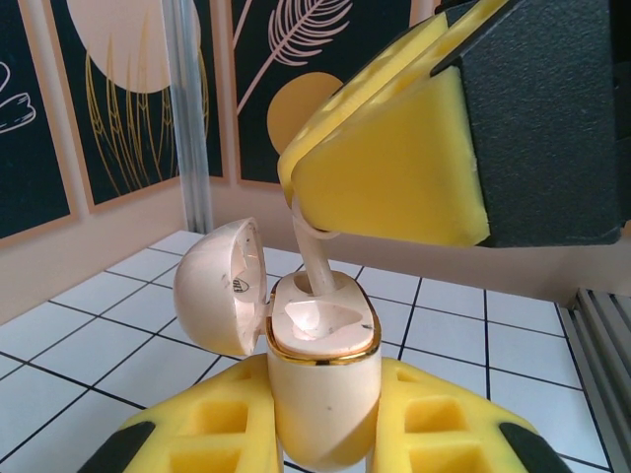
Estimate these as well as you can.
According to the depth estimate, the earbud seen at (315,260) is 9.0 cm from the camera.
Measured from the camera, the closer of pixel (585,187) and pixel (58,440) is pixel (585,187).
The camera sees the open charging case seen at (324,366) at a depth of 6.3 cm.
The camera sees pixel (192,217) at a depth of 84.0 cm.
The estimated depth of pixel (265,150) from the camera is 75.2 cm.
